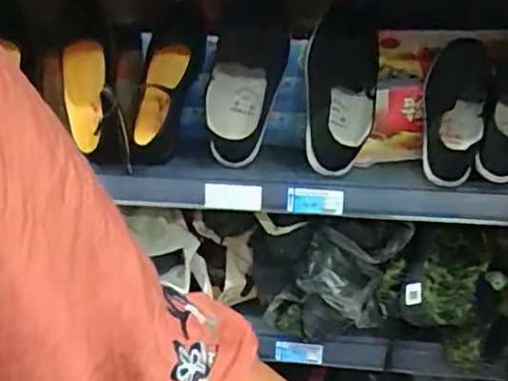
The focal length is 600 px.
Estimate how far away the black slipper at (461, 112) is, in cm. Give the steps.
Opposite edges: (464, 38), (442, 186)
Physical size across the line of sight ≈ 22.4 cm
Apparent size = √((464 - 442)² + (186 - 38)²) = 150 px
Depth = focal length · physical size / apparent size = 600 · 22.4 / 150 = 89.6 cm
